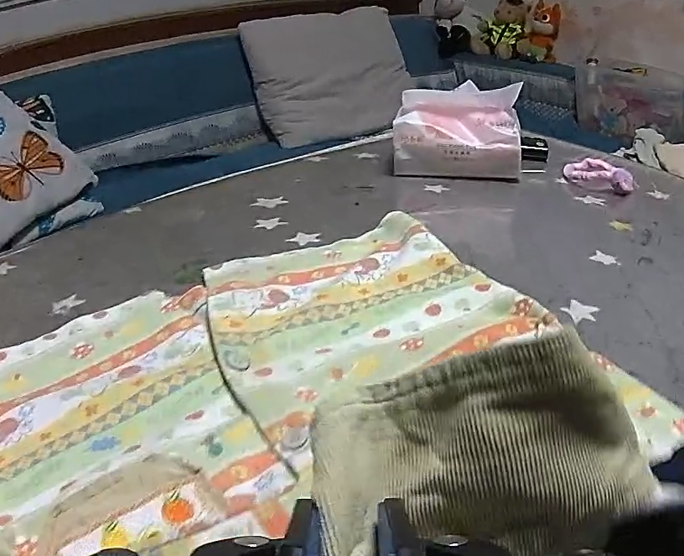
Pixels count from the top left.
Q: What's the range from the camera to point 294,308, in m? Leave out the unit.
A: 0.368
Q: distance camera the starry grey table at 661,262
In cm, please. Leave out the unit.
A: 42.1
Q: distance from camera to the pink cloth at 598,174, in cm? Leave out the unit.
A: 55.7
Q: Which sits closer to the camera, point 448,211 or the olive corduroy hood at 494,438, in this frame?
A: olive corduroy hood at 494,438
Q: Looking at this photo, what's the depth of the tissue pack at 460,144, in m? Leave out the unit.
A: 0.563
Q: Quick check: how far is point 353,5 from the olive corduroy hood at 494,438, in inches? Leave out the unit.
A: 110.7
